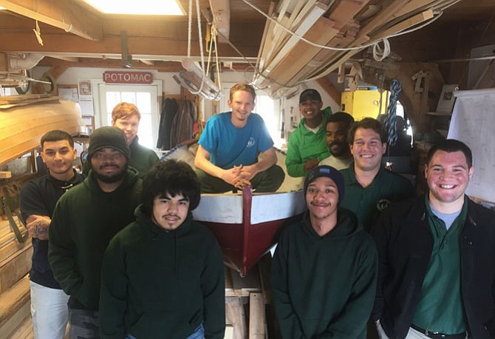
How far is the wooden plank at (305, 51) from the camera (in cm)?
146.0
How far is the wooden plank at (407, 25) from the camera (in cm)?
109.9
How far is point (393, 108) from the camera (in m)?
1.835
